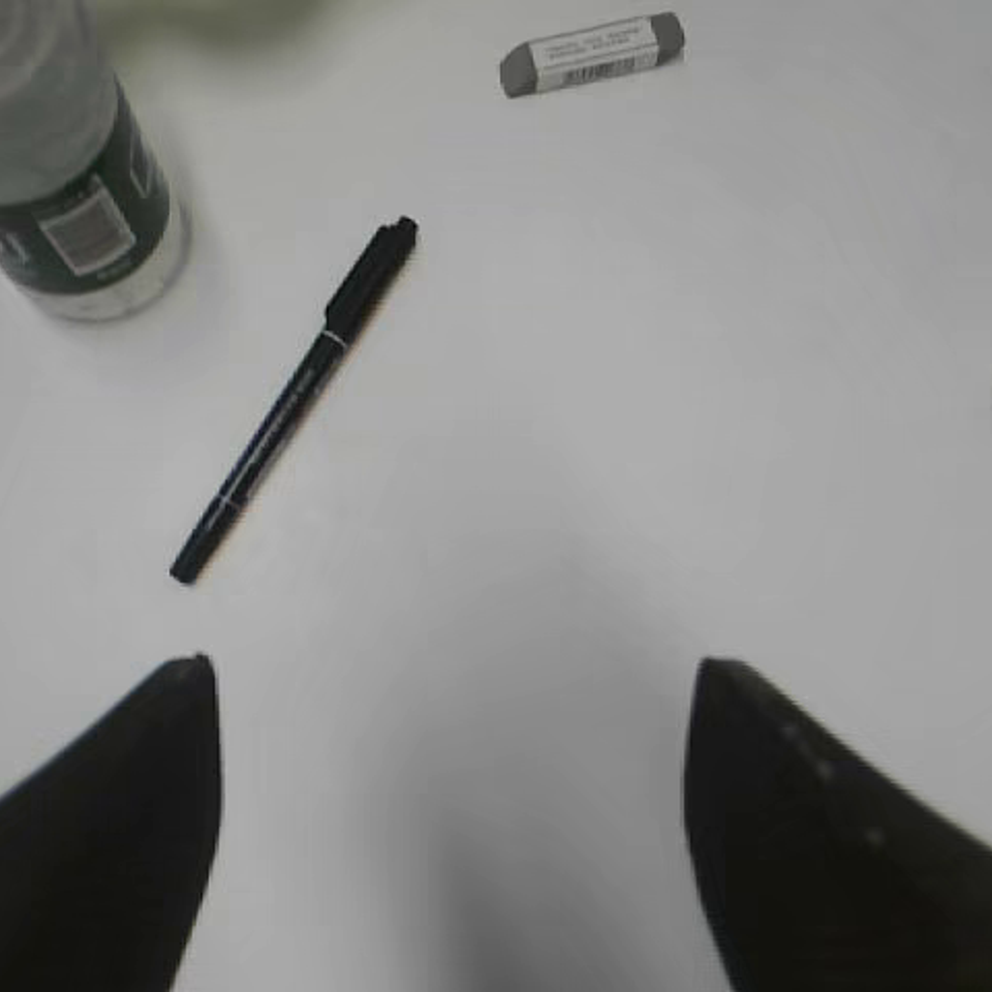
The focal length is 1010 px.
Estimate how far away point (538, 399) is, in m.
0.335
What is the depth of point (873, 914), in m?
0.073
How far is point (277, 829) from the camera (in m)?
0.301
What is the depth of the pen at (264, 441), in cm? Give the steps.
True size ≈ 14.0 cm
Opposite edges: (177, 580), (407, 219)
Size in pixels = √((407 − 177)² + (580 − 219)²) = 428 px
Depth = focal length × true size ÷ size in pixels = 1010 × 14.0 ÷ 428 = 33.0 cm
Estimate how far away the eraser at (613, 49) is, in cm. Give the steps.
True size ≈ 6.6 cm
Opposite edges: (500, 76), (683, 33)
Size in pixels = √((683 − 500)² + (76 − 33)²) = 188 px
Depth = focal length × true size ÷ size in pixels = 1010 × 6.6 ÷ 188 = 35.5 cm
